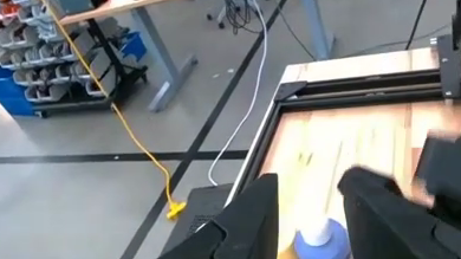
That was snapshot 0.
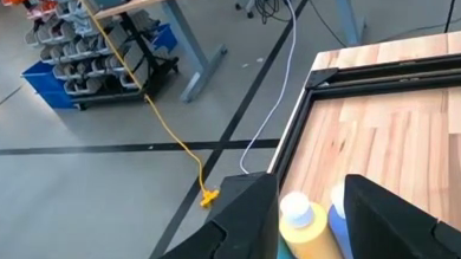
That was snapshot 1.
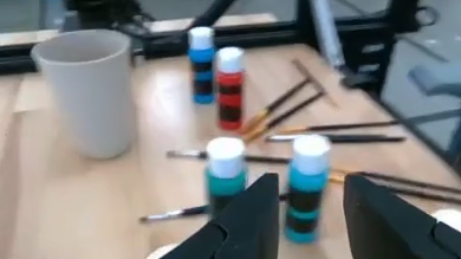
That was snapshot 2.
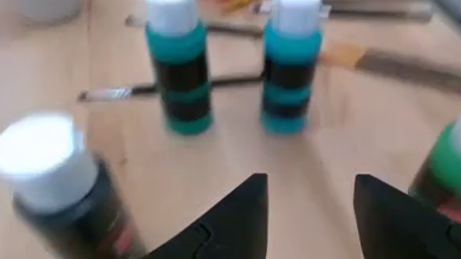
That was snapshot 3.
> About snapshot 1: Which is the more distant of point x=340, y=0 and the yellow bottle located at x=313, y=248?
point x=340, y=0
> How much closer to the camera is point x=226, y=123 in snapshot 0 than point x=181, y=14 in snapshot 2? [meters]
1.0
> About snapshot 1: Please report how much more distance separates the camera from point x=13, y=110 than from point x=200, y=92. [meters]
1.3
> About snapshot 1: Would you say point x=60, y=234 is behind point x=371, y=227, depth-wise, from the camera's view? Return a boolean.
true
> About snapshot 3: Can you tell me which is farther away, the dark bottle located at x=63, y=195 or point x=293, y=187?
point x=293, y=187
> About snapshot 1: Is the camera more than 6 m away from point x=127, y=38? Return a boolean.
false
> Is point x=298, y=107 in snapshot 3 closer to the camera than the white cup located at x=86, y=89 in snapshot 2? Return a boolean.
true
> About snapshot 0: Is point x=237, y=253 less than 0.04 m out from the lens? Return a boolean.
false
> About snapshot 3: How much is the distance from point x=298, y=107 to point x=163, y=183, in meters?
0.1
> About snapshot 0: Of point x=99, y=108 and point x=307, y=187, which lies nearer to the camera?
point x=307, y=187
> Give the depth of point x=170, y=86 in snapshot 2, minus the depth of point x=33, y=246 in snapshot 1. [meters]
-1.6
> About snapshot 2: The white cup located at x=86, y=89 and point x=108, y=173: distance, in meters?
0.1
